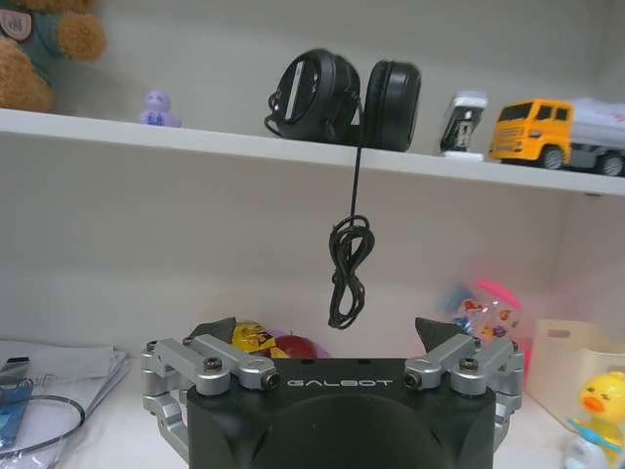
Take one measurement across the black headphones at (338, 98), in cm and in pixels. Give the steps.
Actual size ~ 15.0 cm
Endpoints: (277, 89), (416, 110)
Size in pixels = sqrt((416 - 277)**2 + (110 - 89)**2) = 141 px
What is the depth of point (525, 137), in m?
0.454
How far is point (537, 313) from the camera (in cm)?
69.9
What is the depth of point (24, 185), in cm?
54.2
